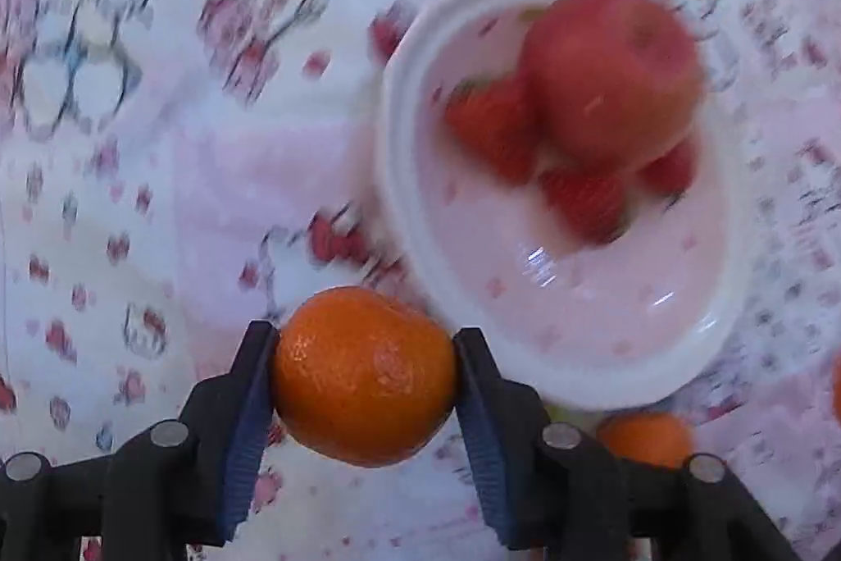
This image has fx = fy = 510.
camera to the white plate distance pls
Approx. 7.4 in.
How far off is the red apple from whoever took this picture?
Approx. 6.5 in.
Can I get the width of the mandarin?
Approx. 1.7 in.
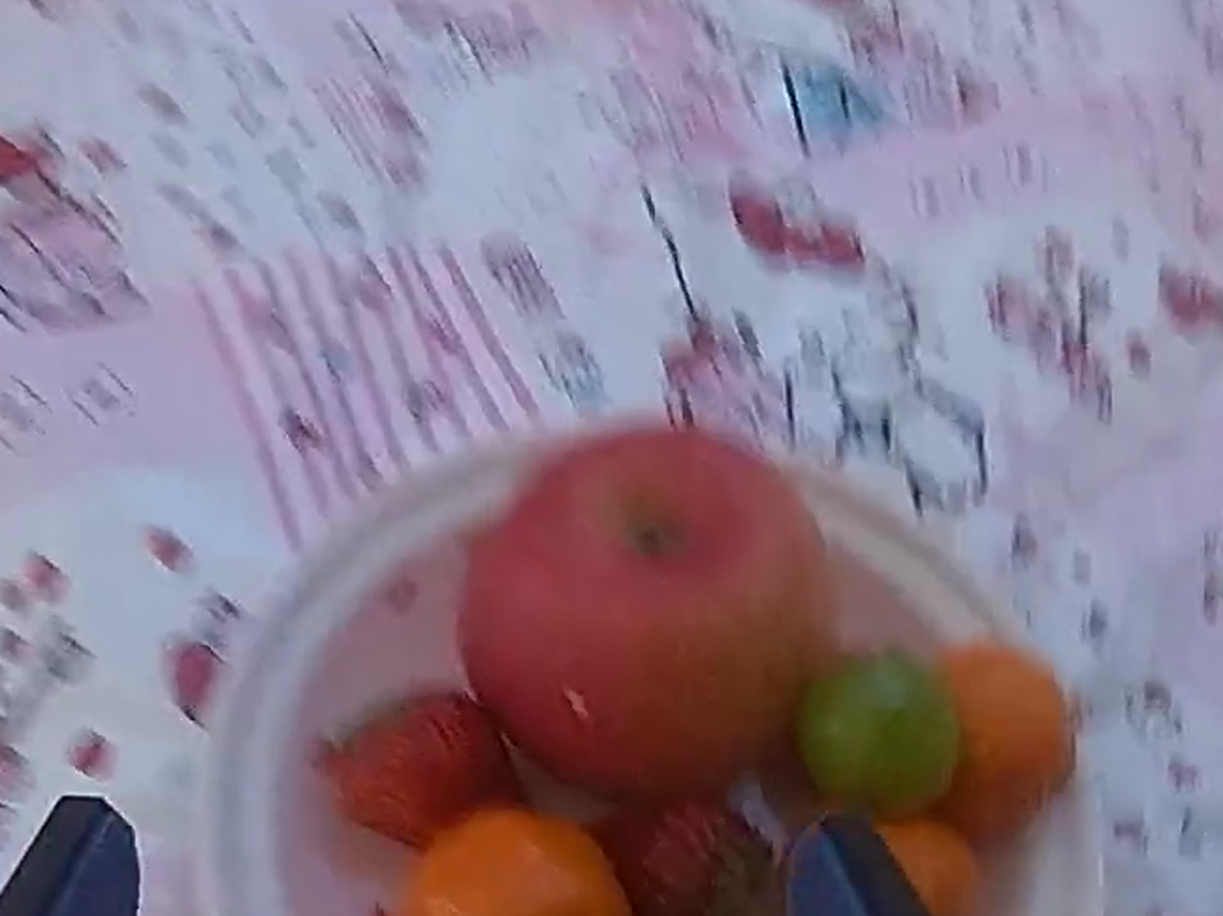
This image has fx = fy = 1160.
camera to the red apple distance pls
Approx. 8.5 in.
How far off is the white plate from whoever took this picture?
Approx. 8.9 in.
Can I get the width of the red apple?
Approx. 3.0 in.
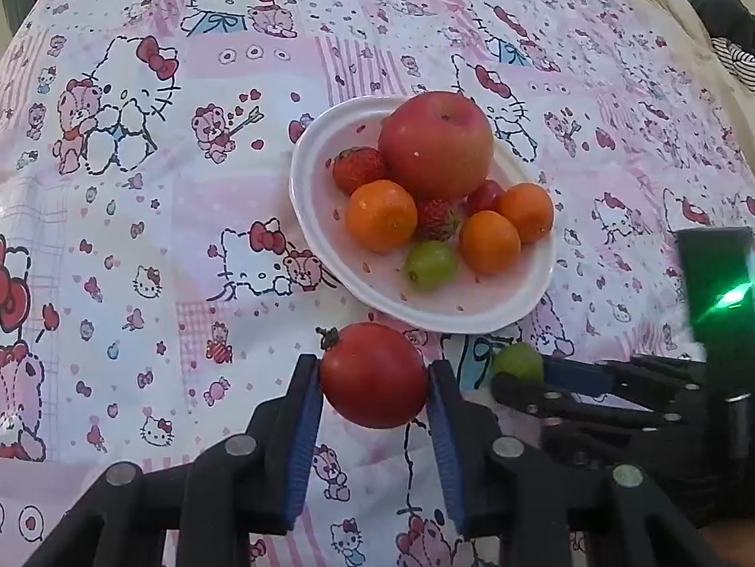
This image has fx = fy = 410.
camera to the white plate distance pls
Approx. 9.0 in.
How far off is the tablecloth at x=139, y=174 from whoever took this picture?
Approx. 8.6 in.
Can I get the width of the red tomato?
Approx. 1.2 in.
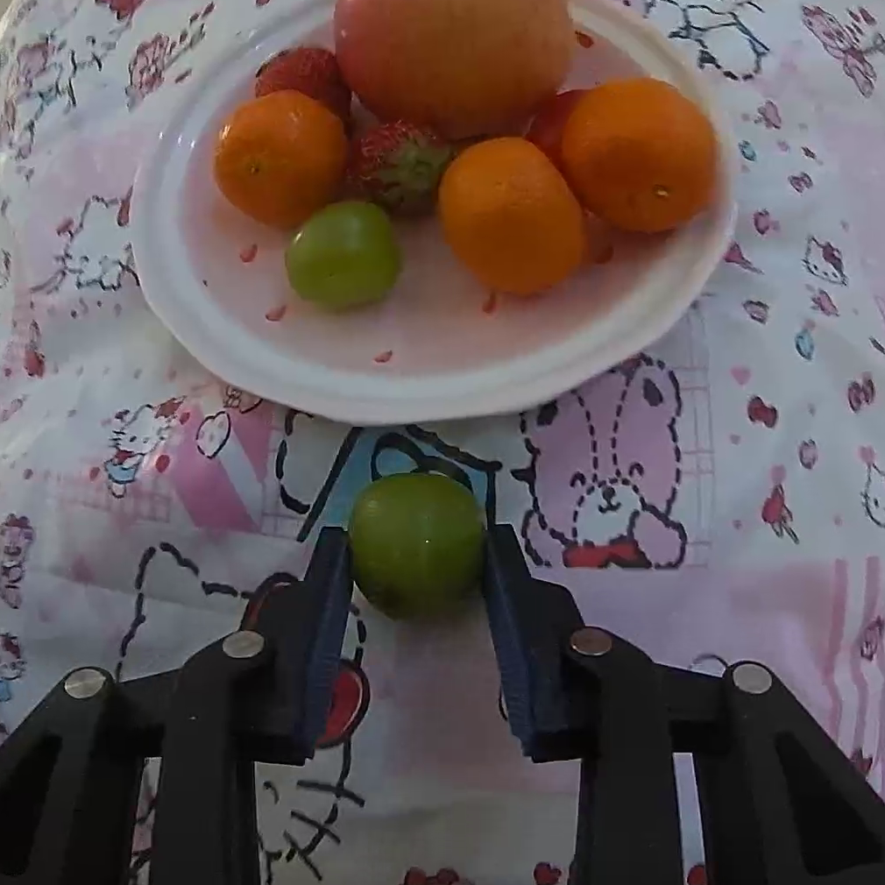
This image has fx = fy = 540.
camera to the big red apple distance pls
Approx. 4.8 in.
How far off is the green fruit from whoever took this picture?
Approx. 5.6 in.
Can I get the width of the green fruit?
Approx. 1.3 in.
